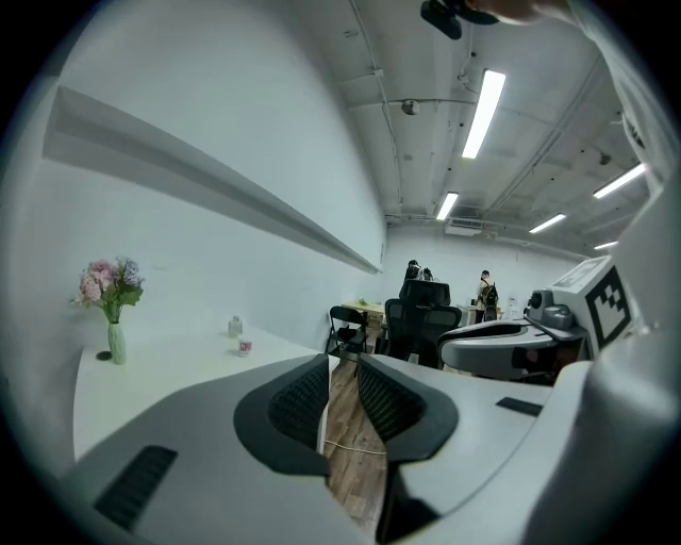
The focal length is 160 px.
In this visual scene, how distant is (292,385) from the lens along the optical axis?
0.071 meters

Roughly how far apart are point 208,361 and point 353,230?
6.213ft

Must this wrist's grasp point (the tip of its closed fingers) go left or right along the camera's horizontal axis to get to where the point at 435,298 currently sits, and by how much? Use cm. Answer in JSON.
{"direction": "right", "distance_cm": 58.9}

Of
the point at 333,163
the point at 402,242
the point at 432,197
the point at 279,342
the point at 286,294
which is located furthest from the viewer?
the point at 402,242

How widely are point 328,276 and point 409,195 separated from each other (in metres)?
3.106

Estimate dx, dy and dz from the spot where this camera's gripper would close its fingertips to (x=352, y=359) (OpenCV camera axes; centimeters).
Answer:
(11.2, 115.5, 202.6)

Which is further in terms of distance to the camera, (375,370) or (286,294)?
(286,294)

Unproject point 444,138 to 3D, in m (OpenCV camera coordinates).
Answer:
(1.508, -2.049, 1.769)

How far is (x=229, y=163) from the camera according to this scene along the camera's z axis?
494mm

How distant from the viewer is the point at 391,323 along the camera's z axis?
114.2cm

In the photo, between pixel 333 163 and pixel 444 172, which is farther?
pixel 444 172

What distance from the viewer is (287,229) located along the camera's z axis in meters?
1.124

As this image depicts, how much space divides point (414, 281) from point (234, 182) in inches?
46.56

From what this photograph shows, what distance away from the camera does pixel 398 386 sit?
0.219 feet

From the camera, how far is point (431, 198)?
3438 mm

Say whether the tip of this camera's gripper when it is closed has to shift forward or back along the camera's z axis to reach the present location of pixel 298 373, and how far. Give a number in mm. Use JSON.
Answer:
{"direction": "back", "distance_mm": 29}

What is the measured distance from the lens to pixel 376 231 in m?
3.323

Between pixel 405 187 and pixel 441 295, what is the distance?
318.5 centimetres

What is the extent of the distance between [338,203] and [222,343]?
1.448 metres

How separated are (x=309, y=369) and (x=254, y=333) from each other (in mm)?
829

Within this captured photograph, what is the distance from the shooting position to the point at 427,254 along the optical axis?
14.663 feet

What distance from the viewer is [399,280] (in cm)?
460.0

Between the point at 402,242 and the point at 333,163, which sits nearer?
the point at 333,163

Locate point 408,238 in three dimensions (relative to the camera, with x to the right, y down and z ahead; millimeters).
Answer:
(1965, -1094, 4718)

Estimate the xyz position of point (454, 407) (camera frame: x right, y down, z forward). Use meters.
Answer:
(0.040, 0.048, 0.041)

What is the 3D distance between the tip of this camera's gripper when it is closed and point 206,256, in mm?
826

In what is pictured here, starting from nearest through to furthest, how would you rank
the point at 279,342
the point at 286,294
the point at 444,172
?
1. the point at 279,342
2. the point at 286,294
3. the point at 444,172
